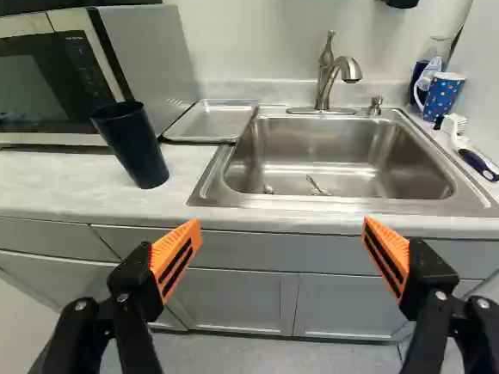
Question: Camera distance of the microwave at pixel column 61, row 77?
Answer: 17.3 inches.

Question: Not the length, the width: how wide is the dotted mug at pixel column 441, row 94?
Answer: 3.3 inches.

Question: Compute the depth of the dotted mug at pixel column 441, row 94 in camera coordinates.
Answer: 25.4 inches.

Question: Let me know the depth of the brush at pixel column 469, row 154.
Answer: 20.2 inches.

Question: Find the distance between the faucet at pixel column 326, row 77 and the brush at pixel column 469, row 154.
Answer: 17.7 inches.

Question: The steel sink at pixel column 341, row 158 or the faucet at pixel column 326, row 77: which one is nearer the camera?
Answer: The faucet.

